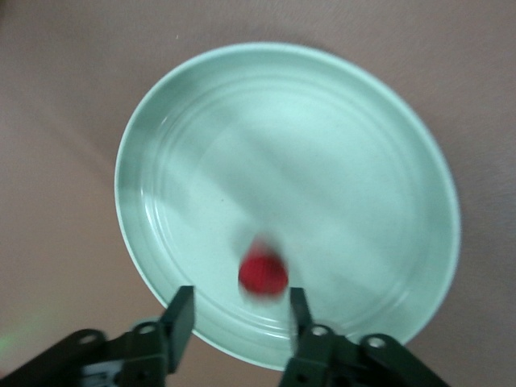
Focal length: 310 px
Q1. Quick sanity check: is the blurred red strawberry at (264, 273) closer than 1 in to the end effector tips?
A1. no

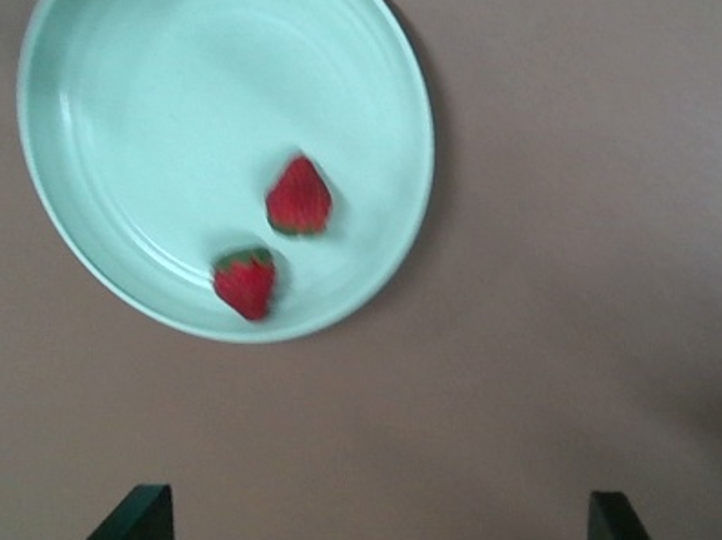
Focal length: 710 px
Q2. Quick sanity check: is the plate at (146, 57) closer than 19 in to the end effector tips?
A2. yes

